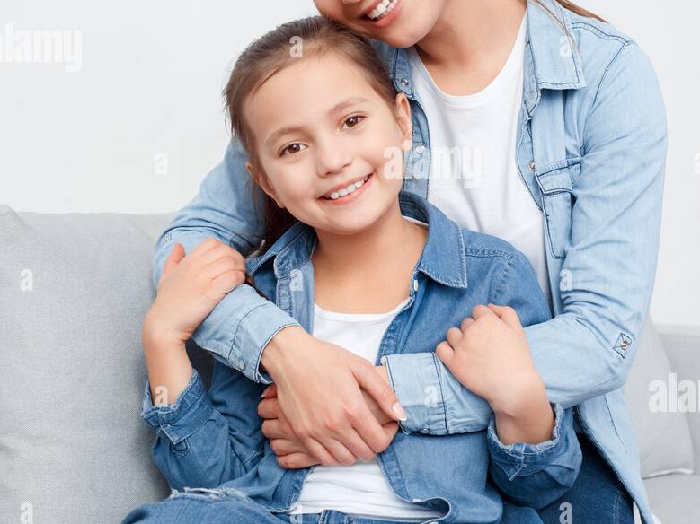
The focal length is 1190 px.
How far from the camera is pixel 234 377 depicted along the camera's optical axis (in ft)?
4.10

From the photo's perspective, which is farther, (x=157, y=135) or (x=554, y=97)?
(x=157, y=135)

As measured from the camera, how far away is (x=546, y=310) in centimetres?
123

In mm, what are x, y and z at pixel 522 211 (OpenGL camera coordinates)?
(187, 55, -1283)

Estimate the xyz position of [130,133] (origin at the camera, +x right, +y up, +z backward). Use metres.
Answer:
(-0.38, 0.23, -2.11)

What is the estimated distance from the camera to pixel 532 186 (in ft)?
4.16

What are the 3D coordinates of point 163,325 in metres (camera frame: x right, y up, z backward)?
(-0.18, -0.06, -1.20)

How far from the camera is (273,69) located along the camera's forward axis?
1.19 meters

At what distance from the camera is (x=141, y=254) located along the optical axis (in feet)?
4.68

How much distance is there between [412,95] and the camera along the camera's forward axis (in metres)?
1.33

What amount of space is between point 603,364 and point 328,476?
0.94ft

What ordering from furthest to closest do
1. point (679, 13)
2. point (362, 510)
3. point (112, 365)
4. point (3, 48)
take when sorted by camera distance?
point (679, 13)
point (3, 48)
point (112, 365)
point (362, 510)

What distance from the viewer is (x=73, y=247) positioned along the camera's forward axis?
1.36 m

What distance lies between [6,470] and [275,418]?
11.8 inches

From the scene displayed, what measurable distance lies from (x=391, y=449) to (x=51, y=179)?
1.05m

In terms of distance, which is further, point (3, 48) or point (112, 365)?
point (3, 48)

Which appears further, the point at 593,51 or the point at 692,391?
the point at 692,391

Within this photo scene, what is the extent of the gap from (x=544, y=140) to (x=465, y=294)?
0.19 m

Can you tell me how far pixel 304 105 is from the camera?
1.17m

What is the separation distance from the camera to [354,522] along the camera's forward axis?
1.10 meters

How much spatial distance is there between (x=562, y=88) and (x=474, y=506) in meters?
0.44

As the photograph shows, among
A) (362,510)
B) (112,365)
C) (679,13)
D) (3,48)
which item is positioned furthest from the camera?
(679,13)

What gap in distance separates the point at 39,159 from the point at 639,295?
113 centimetres
